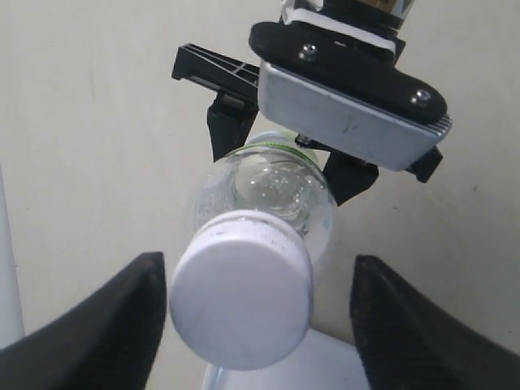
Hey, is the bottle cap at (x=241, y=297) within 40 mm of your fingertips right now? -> Yes.
